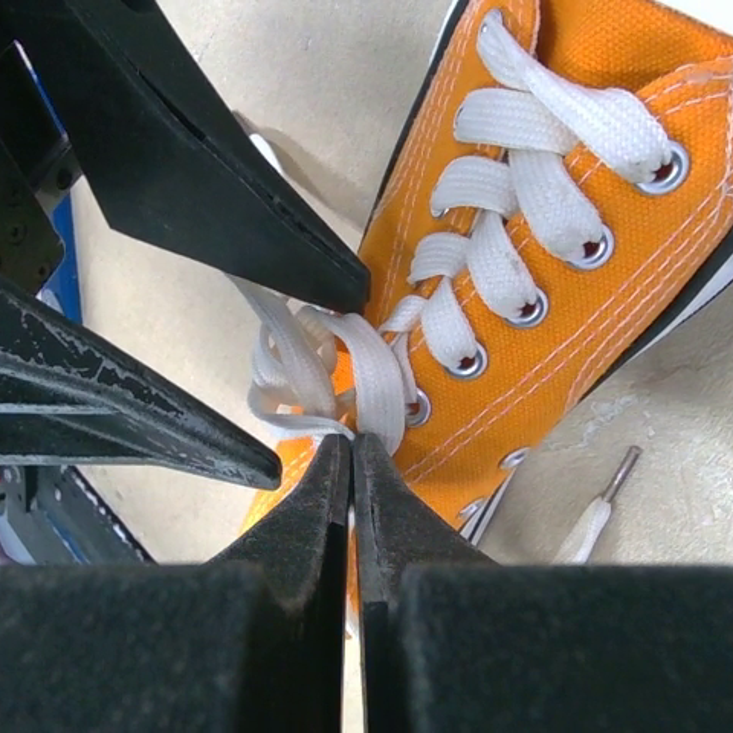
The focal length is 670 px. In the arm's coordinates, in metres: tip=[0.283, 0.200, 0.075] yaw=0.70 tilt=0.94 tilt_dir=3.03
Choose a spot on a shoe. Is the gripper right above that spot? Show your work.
Shoe: at (631, 130)
Going straight down, the gripper lands at: (351, 445)
Offset right in the image ≈ 0.051 m
Offset up in the image ≈ 0.065 m
Image right, in the arm's axes = (cos(yaw), sin(yaw)) = (cos(0.70), sin(0.70)) = (0.765, 0.644)
Image up, in the arm's axes = (-sin(yaw), cos(yaw)) = (-0.644, 0.765)
Move = offset right × image right + offset up × image up = 0.051 × (0.765, 0.644) + 0.065 × (-0.644, 0.765) = (-0.003, 0.083) m
Target = tip + move = (0.283, 0.200) + (-0.003, 0.083) = (0.280, 0.283) m
Length of the move = √((-0.003)² + 0.083²) = 0.083 m
Lined up (within 0.02 m)? 0.083 ≥ 0.02, so no
